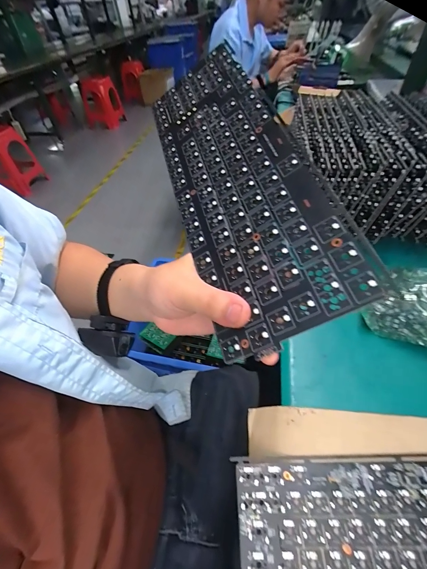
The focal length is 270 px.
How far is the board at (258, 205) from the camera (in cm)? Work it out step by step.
Edges: (184, 76), (311, 328)
Real size ≈ 27.7 cm
Size in the image = sqrt((311 - 184)^2 + (328 - 76)^2) = 282 px
Depth = focal length * real size / size in the image = 270 * 27.7 / 282 = 26.5 cm
